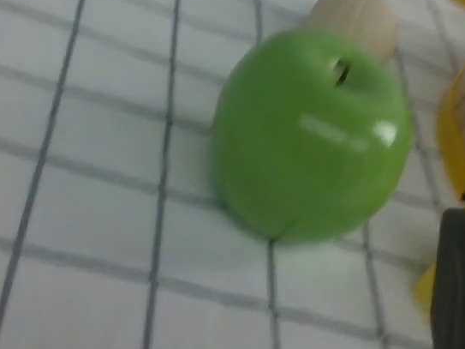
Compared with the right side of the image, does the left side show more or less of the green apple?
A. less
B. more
A.
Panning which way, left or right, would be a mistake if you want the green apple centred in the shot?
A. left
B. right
A.
